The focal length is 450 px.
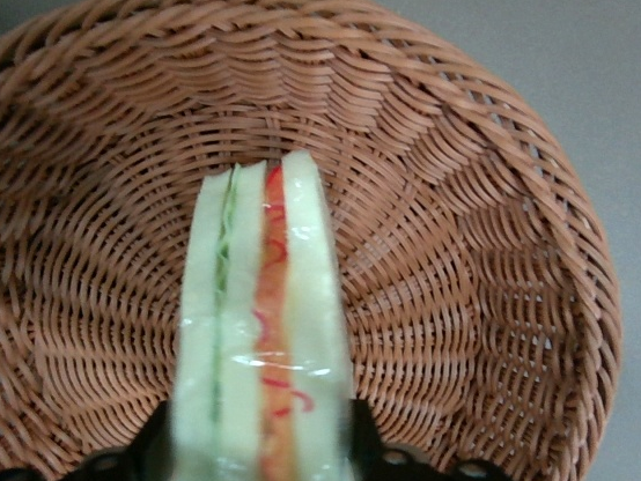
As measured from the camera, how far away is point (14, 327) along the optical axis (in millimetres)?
208

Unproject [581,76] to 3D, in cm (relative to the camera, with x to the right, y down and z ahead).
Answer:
(11.6, -7.3, 19.7)

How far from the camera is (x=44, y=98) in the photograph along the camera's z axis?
0.502ft

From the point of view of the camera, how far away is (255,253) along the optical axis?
0.148m

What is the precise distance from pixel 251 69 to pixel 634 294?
21.6cm

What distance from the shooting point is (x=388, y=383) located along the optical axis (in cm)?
21.7

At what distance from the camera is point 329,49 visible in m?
0.146

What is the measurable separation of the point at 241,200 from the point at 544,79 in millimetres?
145

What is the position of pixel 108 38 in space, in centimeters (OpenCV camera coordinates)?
(-6.6, -6.2, 13.8)

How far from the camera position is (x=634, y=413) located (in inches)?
9.72

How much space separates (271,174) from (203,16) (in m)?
0.054

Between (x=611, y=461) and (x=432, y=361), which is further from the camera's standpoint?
(x=611, y=461)

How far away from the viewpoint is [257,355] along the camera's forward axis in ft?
0.457

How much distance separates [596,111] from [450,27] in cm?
7.8

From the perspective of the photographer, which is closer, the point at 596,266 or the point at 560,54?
the point at 596,266

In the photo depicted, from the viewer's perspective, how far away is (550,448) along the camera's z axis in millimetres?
186

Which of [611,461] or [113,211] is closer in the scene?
[113,211]

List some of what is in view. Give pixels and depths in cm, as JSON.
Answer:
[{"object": "sandwich", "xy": [262, 338], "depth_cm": 14.0}]
